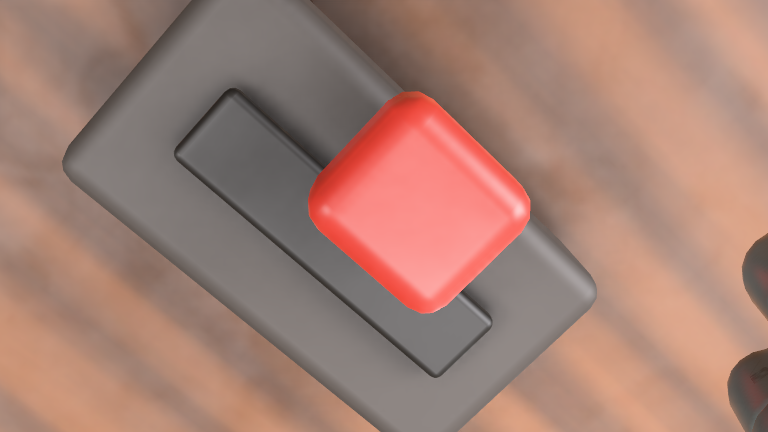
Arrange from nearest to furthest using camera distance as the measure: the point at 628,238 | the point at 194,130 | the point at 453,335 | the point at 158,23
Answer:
the point at 194,130
the point at 453,335
the point at 158,23
the point at 628,238

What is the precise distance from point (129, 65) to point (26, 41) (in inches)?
1.43

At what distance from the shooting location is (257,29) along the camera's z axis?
0.682 feet

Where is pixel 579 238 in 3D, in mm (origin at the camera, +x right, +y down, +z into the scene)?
(77, 9, 285)

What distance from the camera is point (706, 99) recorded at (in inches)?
10.69

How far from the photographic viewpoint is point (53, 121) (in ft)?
0.867

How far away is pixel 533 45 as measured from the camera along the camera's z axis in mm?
264

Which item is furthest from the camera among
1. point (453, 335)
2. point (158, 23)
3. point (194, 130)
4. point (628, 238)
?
point (628, 238)

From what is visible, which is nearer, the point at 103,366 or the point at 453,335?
the point at 453,335

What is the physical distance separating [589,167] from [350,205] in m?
0.140

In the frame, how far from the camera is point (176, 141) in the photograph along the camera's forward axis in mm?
216

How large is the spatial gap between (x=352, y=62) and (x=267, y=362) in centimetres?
13.8

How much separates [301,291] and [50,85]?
0.399 feet

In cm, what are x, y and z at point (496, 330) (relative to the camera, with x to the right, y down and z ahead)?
(3.7, 3.8, 23.7)

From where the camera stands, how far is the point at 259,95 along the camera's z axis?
0.213 metres

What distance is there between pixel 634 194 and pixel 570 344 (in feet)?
0.219

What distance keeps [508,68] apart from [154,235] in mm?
138

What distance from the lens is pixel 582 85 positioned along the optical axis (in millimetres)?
268

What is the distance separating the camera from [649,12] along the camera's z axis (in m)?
0.262

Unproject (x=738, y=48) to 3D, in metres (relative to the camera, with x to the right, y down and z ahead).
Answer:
(0.131, -0.062, 0.267)

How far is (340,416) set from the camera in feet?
0.992

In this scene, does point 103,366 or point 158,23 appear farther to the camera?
point 103,366

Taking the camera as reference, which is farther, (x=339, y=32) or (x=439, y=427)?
(x=439, y=427)
